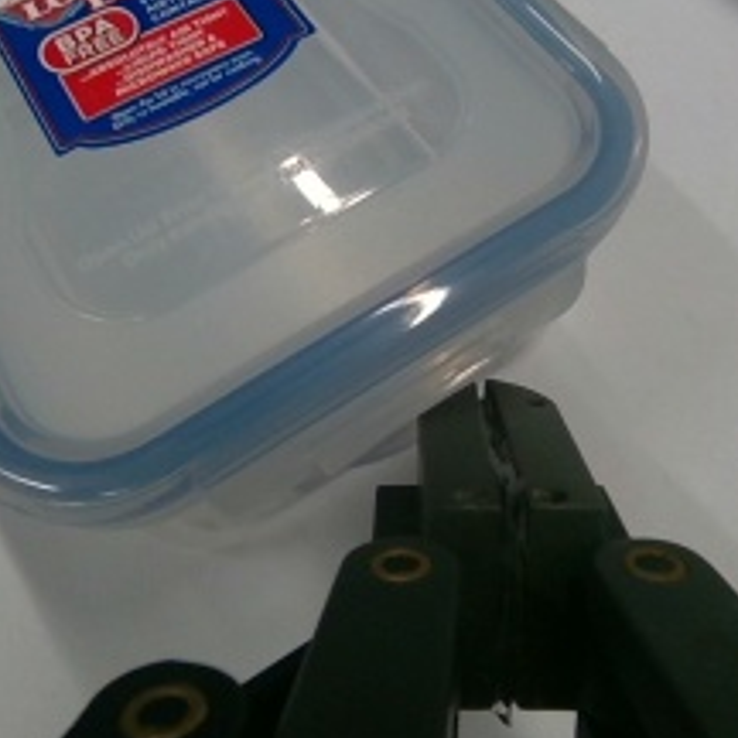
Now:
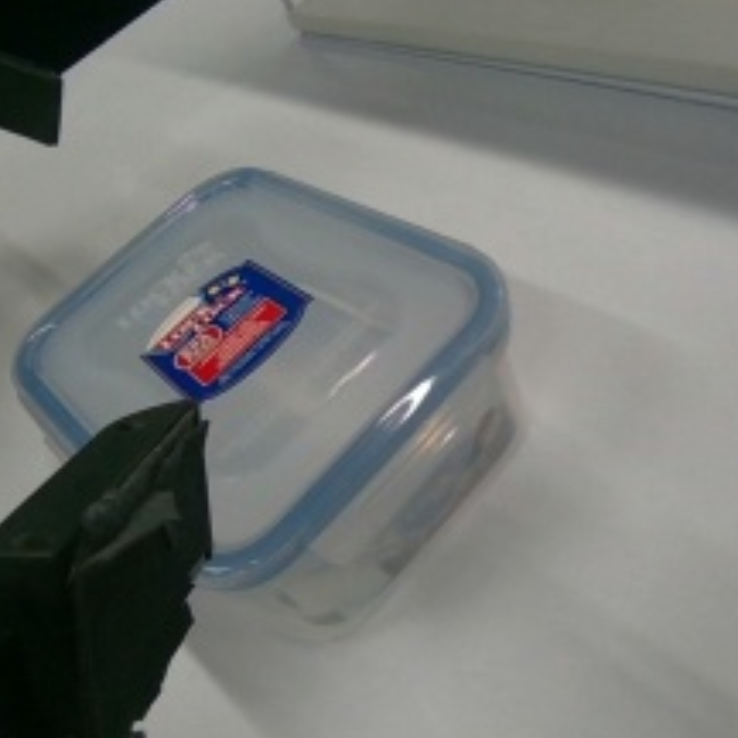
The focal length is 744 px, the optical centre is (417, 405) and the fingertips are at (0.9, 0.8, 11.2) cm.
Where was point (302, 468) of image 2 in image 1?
[230, 341]
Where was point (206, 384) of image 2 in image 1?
[88, 118]
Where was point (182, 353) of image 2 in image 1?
[58, 40]
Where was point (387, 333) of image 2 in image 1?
[423, 155]
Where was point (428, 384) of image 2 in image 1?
[463, 282]
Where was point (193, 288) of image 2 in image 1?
out of view
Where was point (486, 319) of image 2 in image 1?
[600, 193]
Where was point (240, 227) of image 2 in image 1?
out of view
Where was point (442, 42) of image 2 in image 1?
out of view
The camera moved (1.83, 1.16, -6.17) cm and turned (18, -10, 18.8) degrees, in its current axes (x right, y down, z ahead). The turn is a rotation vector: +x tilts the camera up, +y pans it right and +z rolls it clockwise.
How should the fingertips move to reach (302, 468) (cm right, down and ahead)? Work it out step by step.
In image 1: (230, 341)
Lens distortion: small
Without the rotation = (230, 341) rotated by (-18, 10, -18.8) degrees = (386, 616)
Parallax in y = 616 − 468 = 148 px
Pixels from centre = 616 − 405 = 211 px
Depth = (focal length × move down − pixels from centre × move ahead) ÷ parallax = (744 × 1.16 − 211 × (-6.17)) ÷ 148 = (863.04 − (-1301.87)) ÷ 148 = 2164.91 ÷ 148 = 14.6 cm
Right of the camera = (x − centre x) × depth ÷ focal length = (302 − 417) × 14.6 ÷ 744 = -2.3 cm
Down from the camera = (y − centre y) × depth ÷ focal length = (468 − 405) × 14.6 ÷ 744 = 1.2 cm
Offset = (right, down, depth) − fingertips = (-2.3, 1.2, 14.6) − (0.9, 0.8, 11.2) = (-3.2, 0.4, 3.4) cm
Between the fingers? no
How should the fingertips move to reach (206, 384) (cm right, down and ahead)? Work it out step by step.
In image 1: (88, 118)
Lens distortion: small
Without the rotation = (88, 118) rotated by (-18, 10, -18.8) degrees = (213, 457)
Parallax in y = 457 − 384 = 73 px
Pixels from centre = 457 − 405 = 52 px
Depth = (focal length × move down − pixels from centre × move ahead) ÷ parallax = (744 × 1.16 − 52 × (-6.17)) ÷ 73 = (863.04 − (-320.84)) ÷ 73 = 1183.88 ÷ 73 = 16.2 cm
Right of the camera = (x − centre x) × depth ÷ focal length = (206 − 417) × 16.2 ÷ 744 = -4.6 cm
Down from the camera = (y − centre y) × depth ÷ focal length = (384 − 405) × 16.2 ÷ 744 = -0.5 cm
Offset = (right, down, depth) − fingertips = (-4.6, -0.5, 16.2) − (0.9, 0.8, 11.2) = (-5.5, -1.3, 5.0) cm
Between the fingers? no
